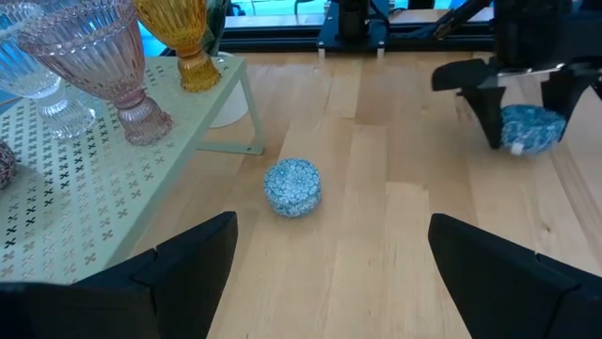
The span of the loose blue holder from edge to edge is 6 cm.
